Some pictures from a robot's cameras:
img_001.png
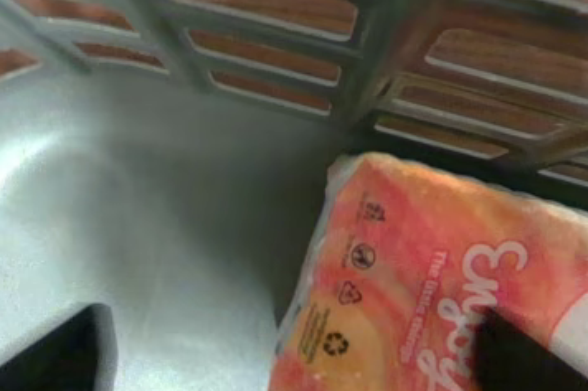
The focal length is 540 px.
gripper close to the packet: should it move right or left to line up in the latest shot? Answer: right
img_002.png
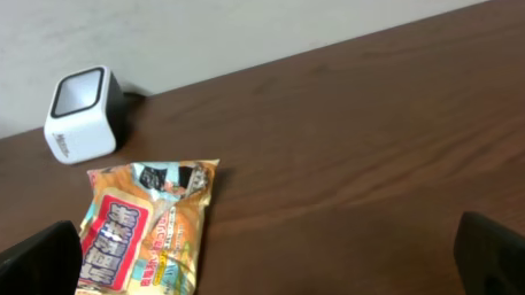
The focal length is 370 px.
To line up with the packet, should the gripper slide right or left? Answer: left
